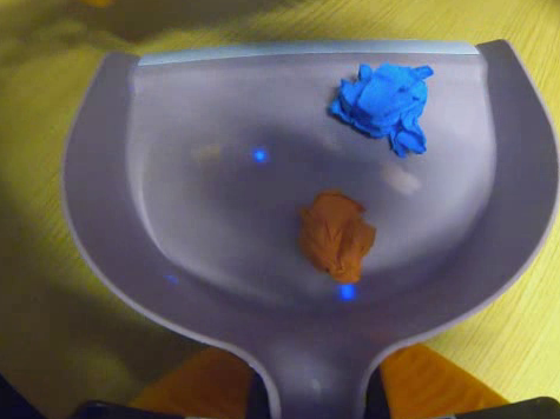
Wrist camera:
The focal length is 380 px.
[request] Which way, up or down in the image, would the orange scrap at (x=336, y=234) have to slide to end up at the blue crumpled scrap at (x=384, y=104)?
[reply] up
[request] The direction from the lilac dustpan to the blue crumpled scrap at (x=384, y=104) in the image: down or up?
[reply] up
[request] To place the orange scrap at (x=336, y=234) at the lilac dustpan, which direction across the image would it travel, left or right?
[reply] left
